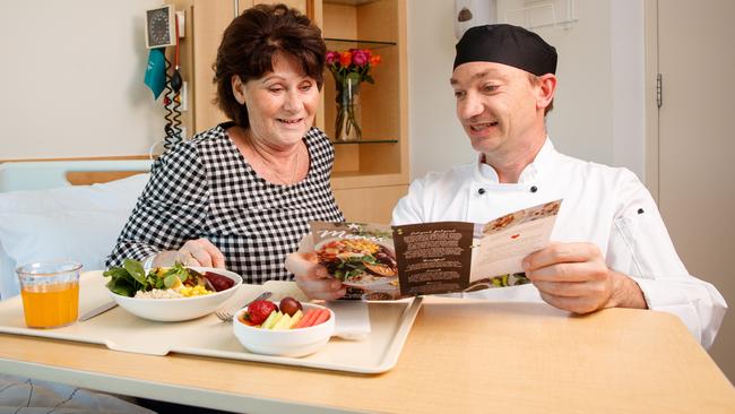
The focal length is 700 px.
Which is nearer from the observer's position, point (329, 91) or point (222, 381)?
point (222, 381)

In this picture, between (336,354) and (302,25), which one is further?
(302,25)

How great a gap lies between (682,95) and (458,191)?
49.0 inches

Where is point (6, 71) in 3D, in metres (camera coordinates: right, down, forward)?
(-1.32, -0.49, 2.54)

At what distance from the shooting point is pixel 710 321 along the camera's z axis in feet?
4.45

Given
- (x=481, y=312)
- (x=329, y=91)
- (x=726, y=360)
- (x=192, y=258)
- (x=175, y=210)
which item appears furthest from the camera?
(x=329, y=91)

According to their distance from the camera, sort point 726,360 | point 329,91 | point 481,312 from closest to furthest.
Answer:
1. point 481,312
2. point 726,360
3. point 329,91

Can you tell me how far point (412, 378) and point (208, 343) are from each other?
325 millimetres

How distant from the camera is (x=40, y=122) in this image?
8.66 feet

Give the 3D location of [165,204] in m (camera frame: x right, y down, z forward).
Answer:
(-0.50, -0.01, 1.73)

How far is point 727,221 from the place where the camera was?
93.7 inches

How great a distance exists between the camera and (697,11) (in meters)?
2.42

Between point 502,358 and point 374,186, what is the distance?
2.50 metres

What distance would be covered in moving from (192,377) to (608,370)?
533mm

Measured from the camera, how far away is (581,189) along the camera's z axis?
1.60 meters

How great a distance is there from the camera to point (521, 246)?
110 centimetres

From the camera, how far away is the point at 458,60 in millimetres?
1624

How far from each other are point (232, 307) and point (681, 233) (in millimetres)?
1874

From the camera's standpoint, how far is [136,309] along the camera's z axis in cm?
111

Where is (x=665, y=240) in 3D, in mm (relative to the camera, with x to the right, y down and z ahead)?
(617, 69, 1441)

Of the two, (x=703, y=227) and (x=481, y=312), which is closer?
(x=481, y=312)

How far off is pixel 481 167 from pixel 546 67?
0.91 ft

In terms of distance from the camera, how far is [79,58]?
2.75 m
